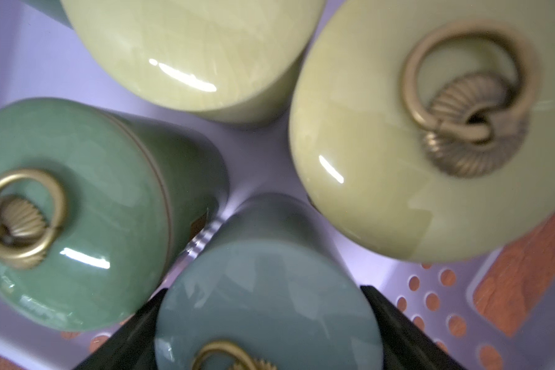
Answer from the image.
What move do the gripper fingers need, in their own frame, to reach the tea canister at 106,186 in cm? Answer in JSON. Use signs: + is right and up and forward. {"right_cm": -5.2, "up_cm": 5.7, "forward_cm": -0.5}
